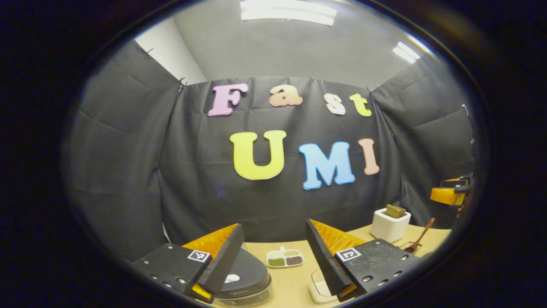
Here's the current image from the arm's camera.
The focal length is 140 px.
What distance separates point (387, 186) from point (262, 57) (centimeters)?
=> 275.7
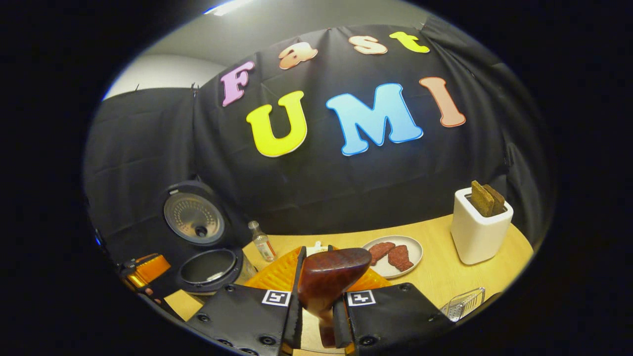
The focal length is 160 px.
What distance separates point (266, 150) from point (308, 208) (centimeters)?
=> 36.7
